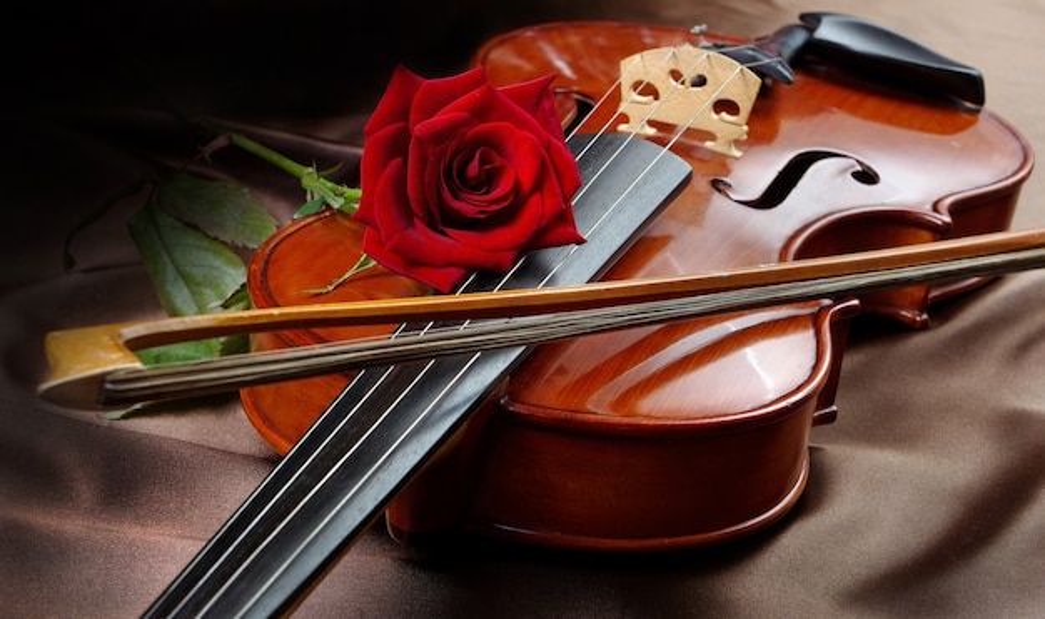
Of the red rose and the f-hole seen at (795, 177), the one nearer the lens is the red rose.
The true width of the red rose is 57 millimeters.
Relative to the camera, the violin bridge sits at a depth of 588 millimeters.
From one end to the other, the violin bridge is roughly 42 millimeters.
